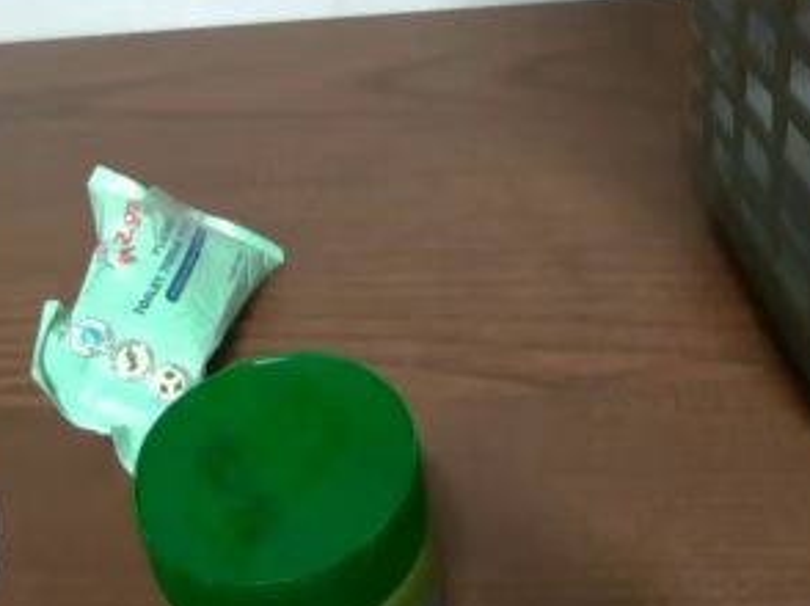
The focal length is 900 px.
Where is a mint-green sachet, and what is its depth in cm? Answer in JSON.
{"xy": [180, 265], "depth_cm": 33.8}
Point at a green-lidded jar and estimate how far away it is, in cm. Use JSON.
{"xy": [279, 472], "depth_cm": 20.3}
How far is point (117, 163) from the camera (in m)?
0.482
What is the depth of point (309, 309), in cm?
37.2
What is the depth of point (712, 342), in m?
0.339
